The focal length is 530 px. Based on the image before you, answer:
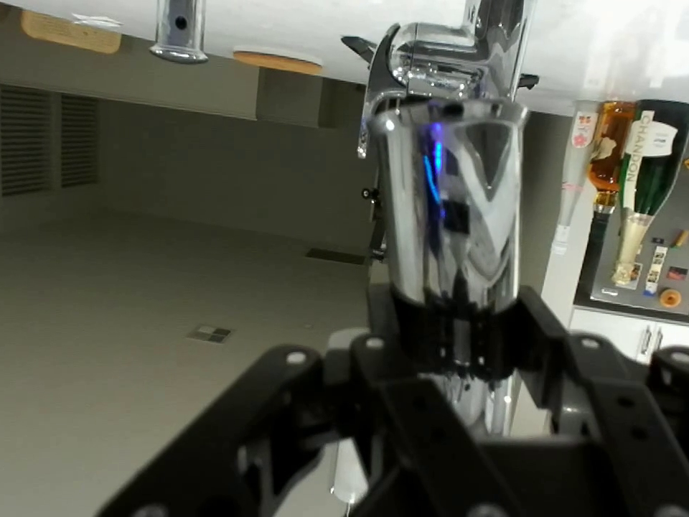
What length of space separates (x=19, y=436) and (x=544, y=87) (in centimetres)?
336.5

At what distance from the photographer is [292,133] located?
6.799 m

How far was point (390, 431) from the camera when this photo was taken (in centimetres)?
9.3

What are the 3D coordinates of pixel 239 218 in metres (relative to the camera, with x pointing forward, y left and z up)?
(7.224, 1.436, 0.545)

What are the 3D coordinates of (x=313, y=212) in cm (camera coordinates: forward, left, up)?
(709.0, 41.9, 61.4)

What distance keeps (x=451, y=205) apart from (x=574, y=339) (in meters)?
0.047

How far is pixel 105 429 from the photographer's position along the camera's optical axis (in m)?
3.266

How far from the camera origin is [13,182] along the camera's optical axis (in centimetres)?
594.8

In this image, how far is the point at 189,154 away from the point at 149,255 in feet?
5.688

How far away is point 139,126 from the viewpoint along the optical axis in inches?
274.41

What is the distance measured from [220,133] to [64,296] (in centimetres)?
305.0

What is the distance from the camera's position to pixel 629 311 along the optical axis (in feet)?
12.688

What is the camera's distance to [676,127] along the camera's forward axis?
37.04 inches

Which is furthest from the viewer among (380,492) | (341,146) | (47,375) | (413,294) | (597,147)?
(341,146)

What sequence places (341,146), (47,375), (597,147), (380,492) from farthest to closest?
(341,146) → (47,375) → (597,147) → (380,492)

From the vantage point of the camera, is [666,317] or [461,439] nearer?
[461,439]

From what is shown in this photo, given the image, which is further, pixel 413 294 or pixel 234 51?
pixel 234 51

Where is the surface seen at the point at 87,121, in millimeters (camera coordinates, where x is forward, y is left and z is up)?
(6871, 3313, 1768)

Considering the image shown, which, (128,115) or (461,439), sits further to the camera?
(128,115)

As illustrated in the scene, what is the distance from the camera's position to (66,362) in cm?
383.1

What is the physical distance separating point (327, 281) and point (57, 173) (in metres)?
3.599

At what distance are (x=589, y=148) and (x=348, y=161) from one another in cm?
581.2

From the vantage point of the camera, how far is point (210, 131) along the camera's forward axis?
6.888 m
